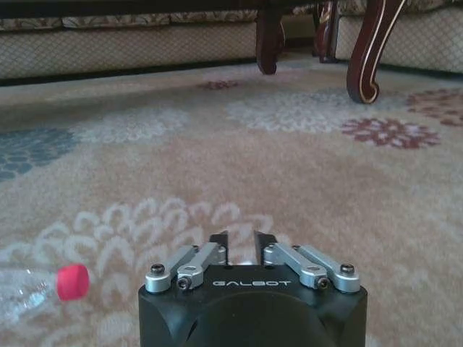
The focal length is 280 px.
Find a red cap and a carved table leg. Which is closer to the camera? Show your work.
Red cap: at (73, 281), depth: about 25.7 cm
Carved table leg: at (269, 35), depth: about 138.3 cm
Depths: 25.7 < 138.3
Answer: red cap
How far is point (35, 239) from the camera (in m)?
0.378
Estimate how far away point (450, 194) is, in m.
0.428
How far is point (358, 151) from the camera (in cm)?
57.8
